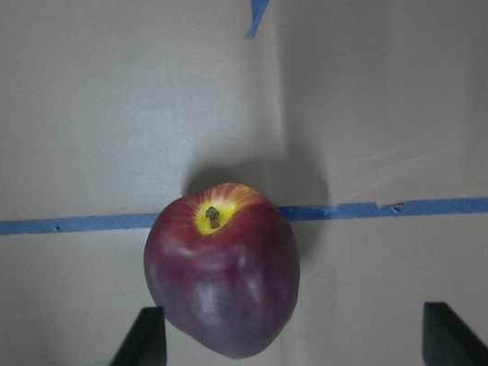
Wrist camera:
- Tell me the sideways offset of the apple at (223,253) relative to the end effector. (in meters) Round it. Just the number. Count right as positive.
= -0.03
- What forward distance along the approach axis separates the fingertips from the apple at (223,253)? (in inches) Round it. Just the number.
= 1
